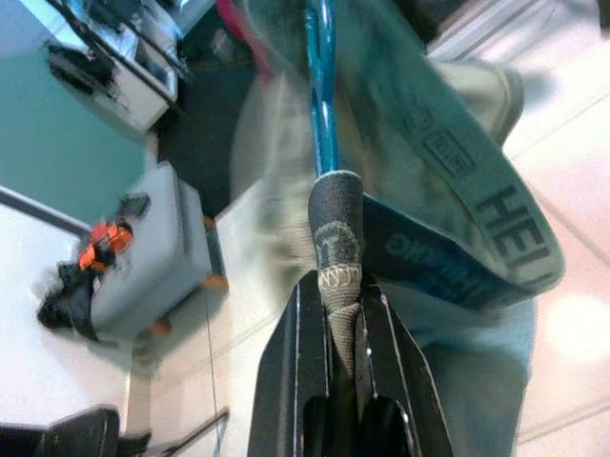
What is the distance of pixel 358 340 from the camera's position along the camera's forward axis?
77 millimetres

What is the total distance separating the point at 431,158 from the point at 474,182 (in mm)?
24

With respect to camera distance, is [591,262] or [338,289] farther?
[591,262]

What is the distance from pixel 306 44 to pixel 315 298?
0.097 metres

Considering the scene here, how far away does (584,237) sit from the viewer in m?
0.842

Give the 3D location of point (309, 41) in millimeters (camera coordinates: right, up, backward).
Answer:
(1, 61, -127)

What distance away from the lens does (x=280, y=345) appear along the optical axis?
0.078 meters

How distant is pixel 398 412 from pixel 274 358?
2.5 centimetres

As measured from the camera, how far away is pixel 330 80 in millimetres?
116

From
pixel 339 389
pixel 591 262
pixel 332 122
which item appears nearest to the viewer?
pixel 339 389

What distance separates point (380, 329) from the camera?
77 millimetres

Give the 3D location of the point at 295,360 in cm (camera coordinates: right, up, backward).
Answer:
(-0.2, -2.5, -7.2)

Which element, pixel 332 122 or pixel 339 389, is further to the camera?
pixel 332 122

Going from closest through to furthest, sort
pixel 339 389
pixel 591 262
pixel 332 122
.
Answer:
pixel 339 389, pixel 332 122, pixel 591 262

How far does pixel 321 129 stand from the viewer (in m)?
0.109

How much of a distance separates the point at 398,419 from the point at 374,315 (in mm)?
21

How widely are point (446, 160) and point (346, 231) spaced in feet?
0.381

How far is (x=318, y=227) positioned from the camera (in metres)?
0.090

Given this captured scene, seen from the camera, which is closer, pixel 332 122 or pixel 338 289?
pixel 338 289

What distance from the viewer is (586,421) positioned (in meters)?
0.727

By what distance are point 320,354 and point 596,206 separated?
1012 mm

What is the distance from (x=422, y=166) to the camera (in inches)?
7.29

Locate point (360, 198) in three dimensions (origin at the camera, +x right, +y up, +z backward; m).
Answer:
(0.013, 0.007, -0.094)
